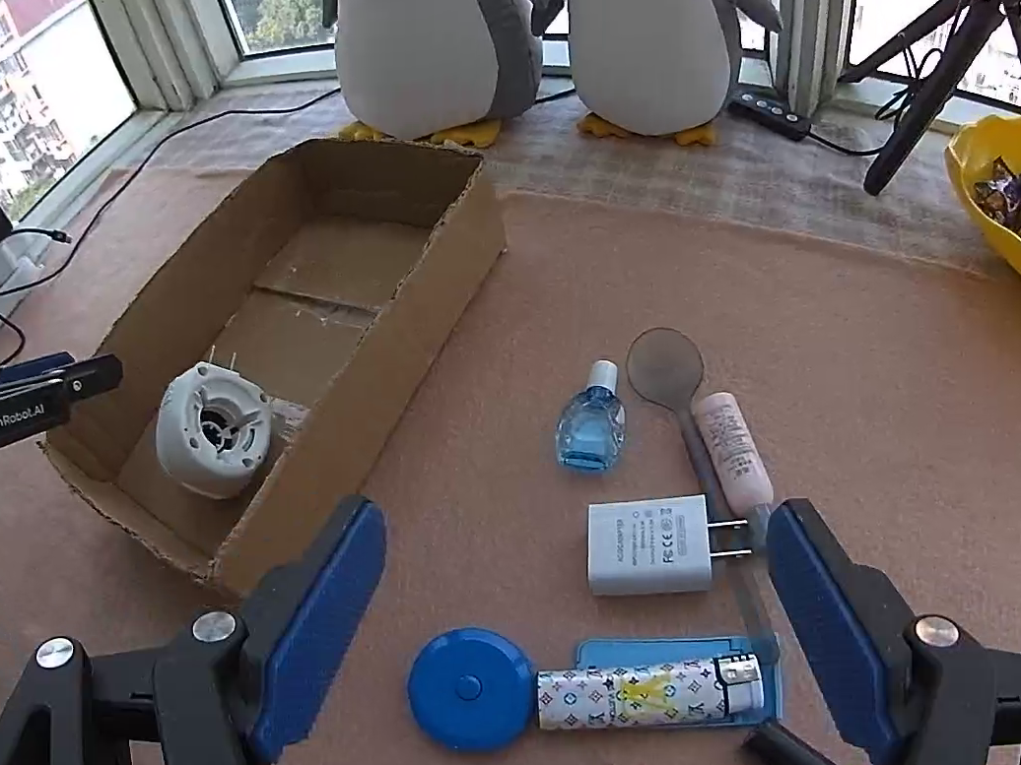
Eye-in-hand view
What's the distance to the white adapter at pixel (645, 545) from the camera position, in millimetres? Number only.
219
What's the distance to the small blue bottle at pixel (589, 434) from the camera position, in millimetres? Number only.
263
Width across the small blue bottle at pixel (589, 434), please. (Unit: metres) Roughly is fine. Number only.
0.03
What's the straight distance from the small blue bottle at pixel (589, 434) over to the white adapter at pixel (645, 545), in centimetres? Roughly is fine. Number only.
6
